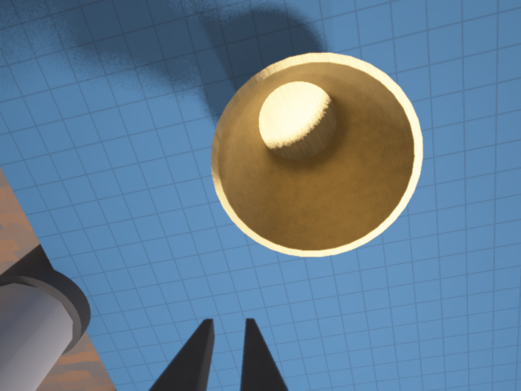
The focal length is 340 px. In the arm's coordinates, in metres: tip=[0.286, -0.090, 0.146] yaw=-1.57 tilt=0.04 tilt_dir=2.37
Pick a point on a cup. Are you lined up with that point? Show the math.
Cup: pixel (317, 155)
Spot straight below the gripper: (252, 187)
Error right in the image: about 0.043 m
Error up in the image: about -0.001 m
Image right, in the arm's axes = (cos(yaw), sin(yaw)) = (cos(-1.57), sin(-1.57)) = (0.001, -1.000)
Image up, in the arm's axes = (-sin(yaw), cos(yaw)) = (1.000, 0.001)
Move = error right * image right + error up * image up = 0.043 * (0.001, -1.000) + (-0.001) * (1.000, 0.001) = (-0.001, -0.043) m
Goal = tip + move = (0.286, -0.090) + (-0.001, -0.043) = (0.285, -0.133) m
Length of the move = sqrt((-0.001)^2 + (-0.043)^2) = 0.043 m
Lined up (within 0.02 m)? 0.043 >= 0.02, so no
